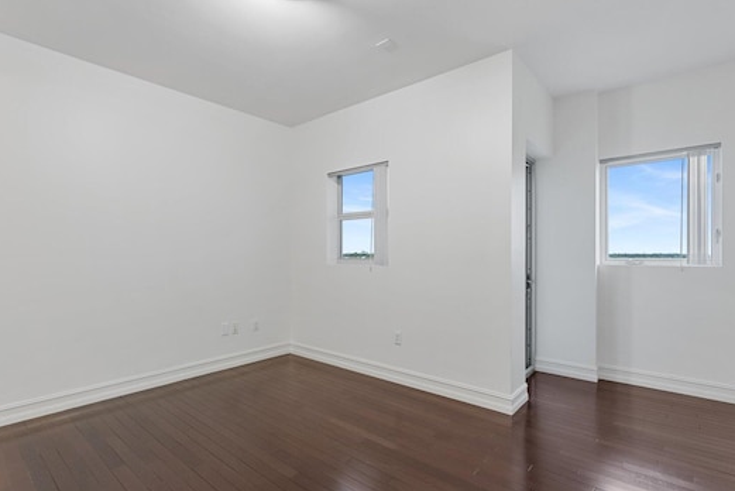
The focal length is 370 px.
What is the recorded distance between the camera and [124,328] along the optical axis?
126 inches

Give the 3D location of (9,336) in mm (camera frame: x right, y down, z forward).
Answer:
(-2604, 664, 2602)

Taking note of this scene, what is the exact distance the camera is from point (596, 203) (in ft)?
11.9

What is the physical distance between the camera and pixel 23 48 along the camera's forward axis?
274cm

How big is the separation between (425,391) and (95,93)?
384cm

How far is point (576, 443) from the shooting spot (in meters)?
2.41

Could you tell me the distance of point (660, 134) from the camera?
3432mm

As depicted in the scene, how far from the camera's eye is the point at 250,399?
3.10 meters

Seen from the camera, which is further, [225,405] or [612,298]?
[612,298]

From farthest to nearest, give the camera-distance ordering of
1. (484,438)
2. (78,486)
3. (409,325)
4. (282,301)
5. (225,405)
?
(282,301) → (409,325) → (225,405) → (484,438) → (78,486)

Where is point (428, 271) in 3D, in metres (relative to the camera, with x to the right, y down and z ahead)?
(0.55, 0.24, 3.40)

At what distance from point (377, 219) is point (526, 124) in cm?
163

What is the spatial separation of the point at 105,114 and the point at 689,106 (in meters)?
5.01

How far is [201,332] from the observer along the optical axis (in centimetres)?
373

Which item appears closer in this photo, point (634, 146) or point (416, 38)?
point (416, 38)

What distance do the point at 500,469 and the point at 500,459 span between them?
0.11 m

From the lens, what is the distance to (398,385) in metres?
3.50

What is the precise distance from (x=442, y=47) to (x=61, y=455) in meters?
3.79

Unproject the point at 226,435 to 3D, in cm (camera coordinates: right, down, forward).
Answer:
(-97, 130, 247)

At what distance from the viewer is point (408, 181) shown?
3.57 m

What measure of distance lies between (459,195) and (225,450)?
2.58 meters

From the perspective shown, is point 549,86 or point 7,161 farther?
point 549,86

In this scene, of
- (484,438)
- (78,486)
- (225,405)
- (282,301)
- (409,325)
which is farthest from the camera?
(282,301)
